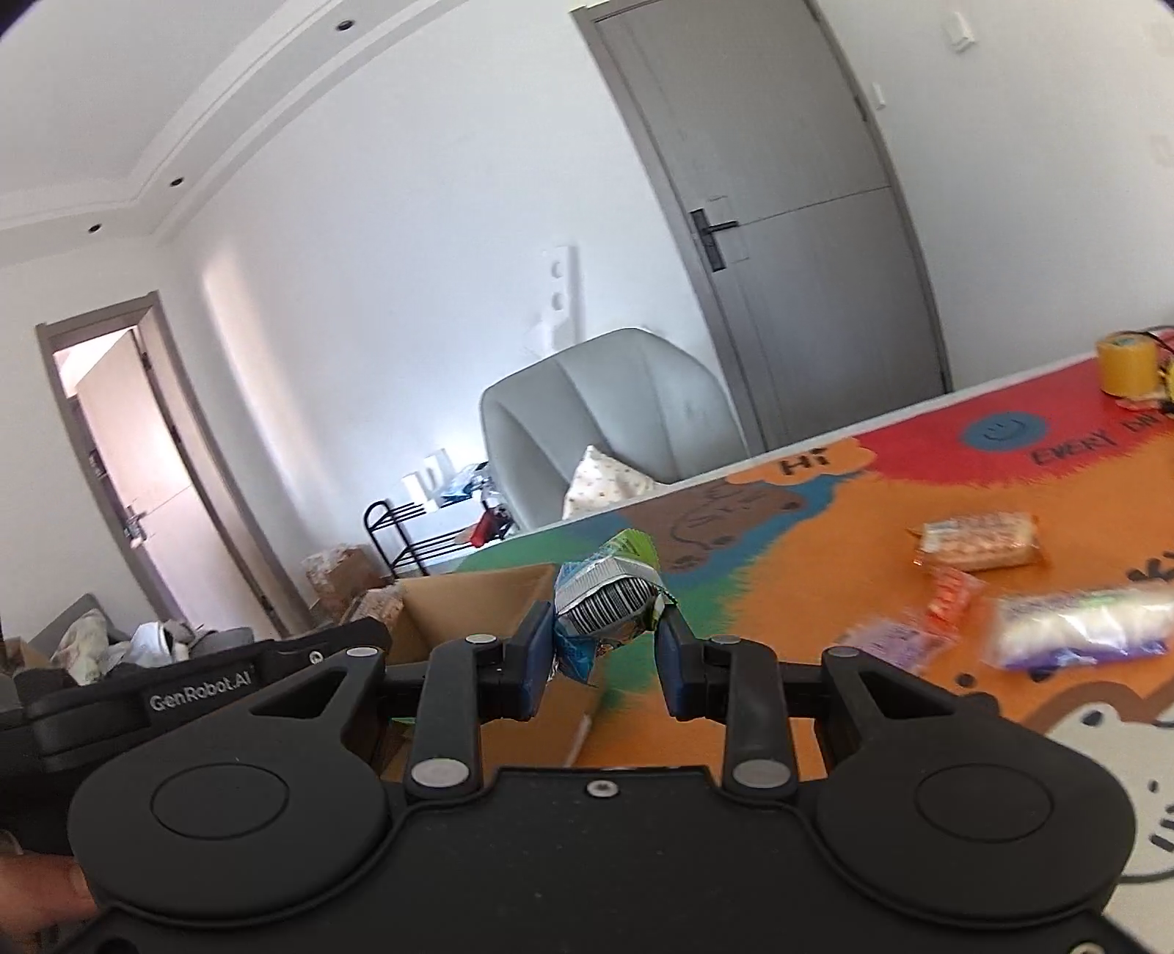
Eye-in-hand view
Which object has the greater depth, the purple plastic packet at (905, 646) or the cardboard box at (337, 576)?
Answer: cardboard box
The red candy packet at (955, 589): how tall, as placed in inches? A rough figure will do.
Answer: 1
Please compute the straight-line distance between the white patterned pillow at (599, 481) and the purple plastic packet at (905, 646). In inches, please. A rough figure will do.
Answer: 29
